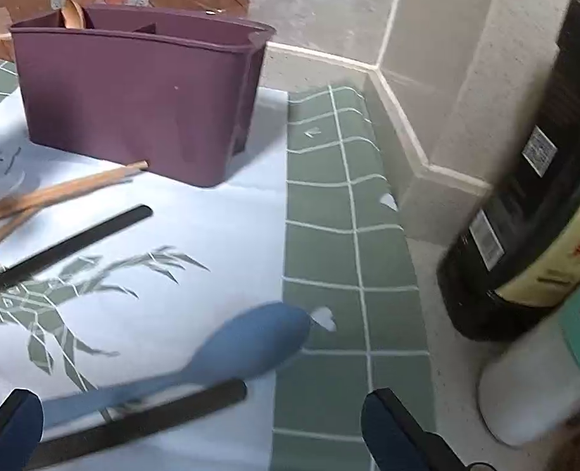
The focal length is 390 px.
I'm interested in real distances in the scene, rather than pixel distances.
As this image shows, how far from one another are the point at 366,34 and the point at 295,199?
0.231 meters

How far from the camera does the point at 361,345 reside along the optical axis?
20.3 centimetres

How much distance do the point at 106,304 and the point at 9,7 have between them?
0.414m

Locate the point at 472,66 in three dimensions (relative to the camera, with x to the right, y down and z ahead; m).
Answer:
(0.121, -0.108, 0.214)

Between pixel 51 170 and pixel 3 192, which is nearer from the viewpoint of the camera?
pixel 3 192

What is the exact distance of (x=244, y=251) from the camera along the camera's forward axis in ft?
0.783

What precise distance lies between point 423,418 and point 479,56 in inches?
8.28

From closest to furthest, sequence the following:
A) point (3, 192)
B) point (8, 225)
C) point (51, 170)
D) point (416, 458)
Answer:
point (416, 458) < point (8, 225) < point (3, 192) < point (51, 170)

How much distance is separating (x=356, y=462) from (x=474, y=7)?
271mm

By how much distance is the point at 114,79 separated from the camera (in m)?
0.225

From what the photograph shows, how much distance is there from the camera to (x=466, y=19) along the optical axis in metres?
0.216

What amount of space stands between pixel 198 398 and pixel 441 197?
0.210m

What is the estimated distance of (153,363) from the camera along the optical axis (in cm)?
17.2

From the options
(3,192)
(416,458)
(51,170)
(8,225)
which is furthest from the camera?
(51,170)

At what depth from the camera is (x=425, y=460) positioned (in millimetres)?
71

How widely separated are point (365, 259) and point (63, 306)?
0.185m

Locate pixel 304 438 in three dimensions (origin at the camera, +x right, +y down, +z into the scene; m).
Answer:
(0.010, 0.090, 0.160)

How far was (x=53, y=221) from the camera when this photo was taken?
21.9 centimetres

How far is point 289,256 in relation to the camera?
244mm

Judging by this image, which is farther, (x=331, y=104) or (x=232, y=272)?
(x=331, y=104)

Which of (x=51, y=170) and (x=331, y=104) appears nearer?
(x=51, y=170)

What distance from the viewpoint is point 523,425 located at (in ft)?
0.565

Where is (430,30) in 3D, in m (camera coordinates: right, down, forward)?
(0.123, -0.169, 0.276)
